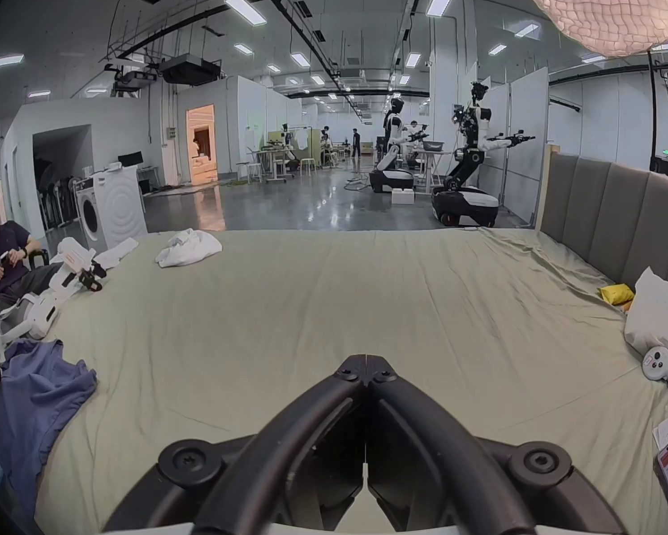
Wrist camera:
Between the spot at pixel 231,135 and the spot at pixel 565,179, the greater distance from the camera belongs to the spot at pixel 231,135.
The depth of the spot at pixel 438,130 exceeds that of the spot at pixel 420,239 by 3.74m.
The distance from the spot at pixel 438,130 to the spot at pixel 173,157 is 6.95m.
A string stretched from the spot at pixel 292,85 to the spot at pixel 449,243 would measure 7.39m.
